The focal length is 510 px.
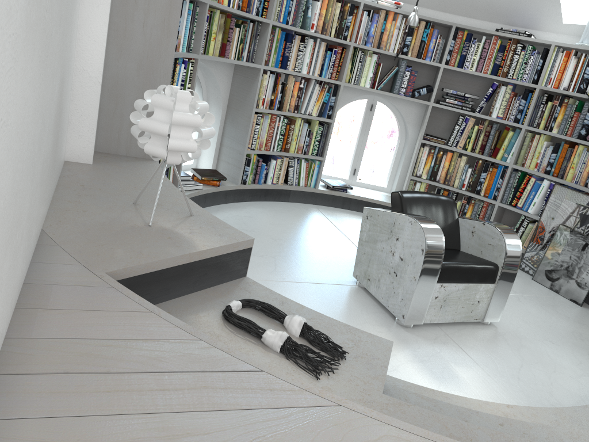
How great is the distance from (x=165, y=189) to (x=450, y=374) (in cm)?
179

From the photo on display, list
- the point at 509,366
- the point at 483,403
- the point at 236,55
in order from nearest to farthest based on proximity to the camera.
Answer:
the point at 483,403, the point at 509,366, the point at 236,55

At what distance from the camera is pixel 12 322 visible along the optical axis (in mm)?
1213

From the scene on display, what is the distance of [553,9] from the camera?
4648 millimetres

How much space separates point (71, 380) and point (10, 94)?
0.59 meters

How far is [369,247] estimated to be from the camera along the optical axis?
3505 millimetres

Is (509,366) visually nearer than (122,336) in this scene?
No

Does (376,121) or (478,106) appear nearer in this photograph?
(478,106)

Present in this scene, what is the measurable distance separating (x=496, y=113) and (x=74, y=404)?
4834 mm

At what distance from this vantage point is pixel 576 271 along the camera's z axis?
170 inches

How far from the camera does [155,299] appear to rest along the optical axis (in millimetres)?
1754

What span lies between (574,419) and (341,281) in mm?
1665

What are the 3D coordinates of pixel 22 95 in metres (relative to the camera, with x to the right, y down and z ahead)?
(-0.54, -0.22, 1.01)

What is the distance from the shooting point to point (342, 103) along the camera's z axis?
5.43 meters

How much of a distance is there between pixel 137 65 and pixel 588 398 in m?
3.08

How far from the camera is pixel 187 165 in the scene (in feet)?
15.9

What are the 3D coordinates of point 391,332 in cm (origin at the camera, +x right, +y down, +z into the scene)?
(59, 76, 307)

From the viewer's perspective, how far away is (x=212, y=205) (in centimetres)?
457

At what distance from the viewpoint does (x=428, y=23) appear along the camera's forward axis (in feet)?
16.3

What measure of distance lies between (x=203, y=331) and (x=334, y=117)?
372cm

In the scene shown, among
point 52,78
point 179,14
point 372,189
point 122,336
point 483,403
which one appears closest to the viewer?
point 122,336

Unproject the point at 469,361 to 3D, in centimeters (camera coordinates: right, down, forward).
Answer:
(101, 90, 294)

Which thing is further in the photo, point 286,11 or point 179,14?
point 286,11
